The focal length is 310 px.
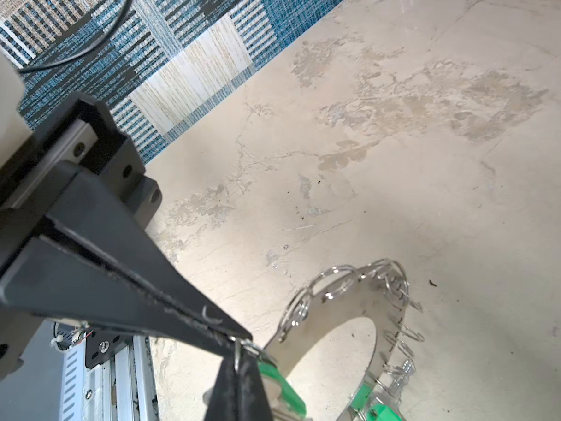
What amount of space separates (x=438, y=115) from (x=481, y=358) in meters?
0.23

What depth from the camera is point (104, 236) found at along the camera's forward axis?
95 millimetres

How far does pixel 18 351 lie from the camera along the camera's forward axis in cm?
11.1

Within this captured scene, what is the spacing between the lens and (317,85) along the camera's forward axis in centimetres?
50.0

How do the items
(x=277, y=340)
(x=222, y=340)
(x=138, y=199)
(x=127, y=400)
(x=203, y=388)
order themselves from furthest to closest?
(x=127, y=400)
(x=203, y=388)
(x=138, y=199)
(x=277, y=340)
(x=222, y=340)

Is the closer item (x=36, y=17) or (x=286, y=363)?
(x=286, y=363)

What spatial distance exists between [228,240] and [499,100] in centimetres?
32.5

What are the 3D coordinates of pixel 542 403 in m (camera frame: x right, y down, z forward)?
(0.156, 0.109, 0.218)

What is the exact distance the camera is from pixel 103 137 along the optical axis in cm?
12.4

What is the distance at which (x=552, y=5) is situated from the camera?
1.269ft

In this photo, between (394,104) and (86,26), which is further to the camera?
(86,26)

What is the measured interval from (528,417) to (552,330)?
5.5 cm

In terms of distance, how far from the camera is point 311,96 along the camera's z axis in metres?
0.49

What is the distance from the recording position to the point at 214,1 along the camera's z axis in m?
0.57

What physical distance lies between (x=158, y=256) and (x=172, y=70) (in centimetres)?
60.3

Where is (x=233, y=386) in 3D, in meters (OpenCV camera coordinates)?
(-0.012, 0.041, 0.078)

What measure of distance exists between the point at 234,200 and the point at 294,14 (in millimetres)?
448

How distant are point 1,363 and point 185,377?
242 millimetres

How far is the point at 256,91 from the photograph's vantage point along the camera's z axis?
1.876 ft

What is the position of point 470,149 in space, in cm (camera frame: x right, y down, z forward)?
(18.1, -5.6, 33.0)

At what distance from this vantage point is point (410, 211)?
319mm

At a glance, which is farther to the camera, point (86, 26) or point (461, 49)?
point (86, 26)

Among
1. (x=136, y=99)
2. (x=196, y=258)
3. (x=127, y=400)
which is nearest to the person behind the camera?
(x=127, y=400)
